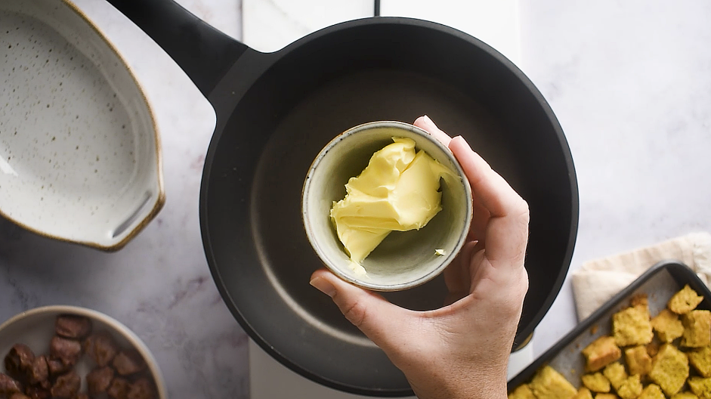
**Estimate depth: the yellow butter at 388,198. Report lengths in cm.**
32.6 cm

